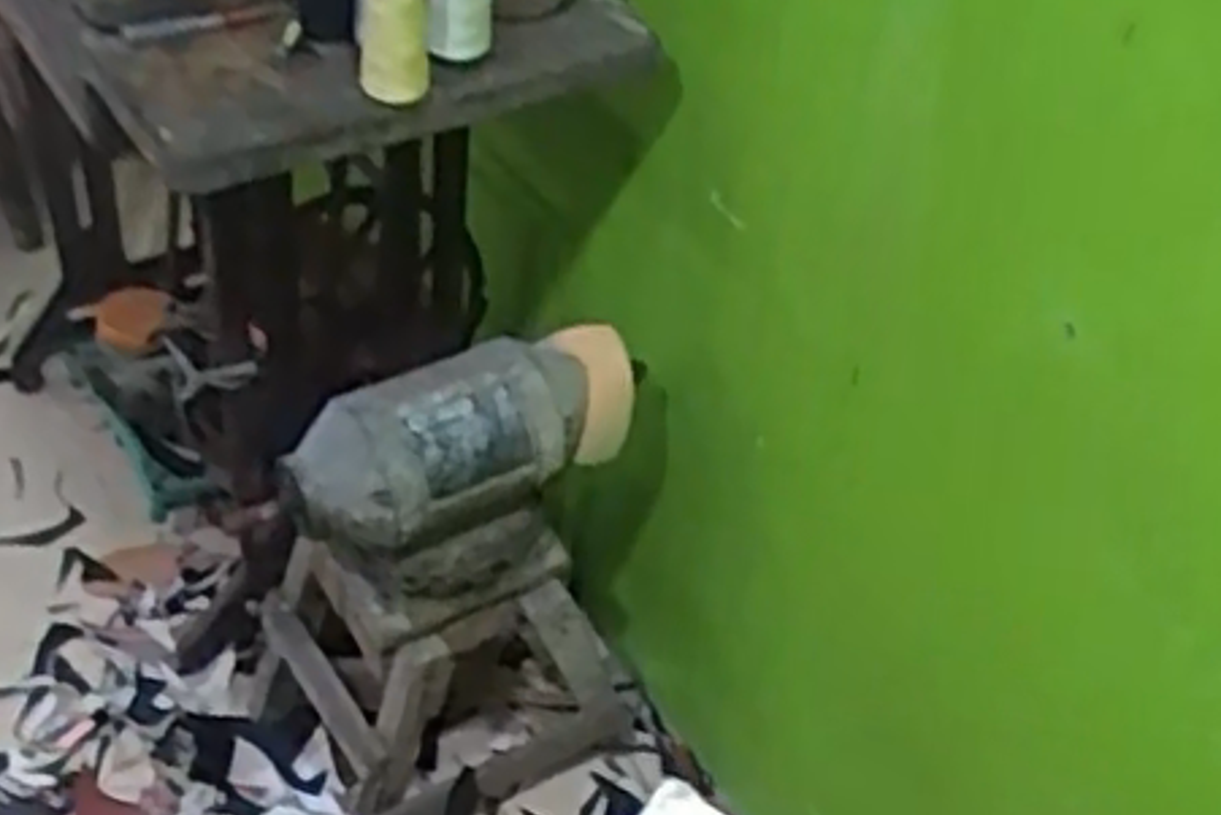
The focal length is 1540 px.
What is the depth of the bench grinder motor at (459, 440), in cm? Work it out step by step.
Endpoints: (294, 501), (634, 375)
Physical size ≈ 28.8 cm
Apparent size = √((634 - 294)² + (501 - 375)²) = 363 px
Distance = focal length · physical size / apparent size = 1540 · 28.8 / 363 = 122.2 cm
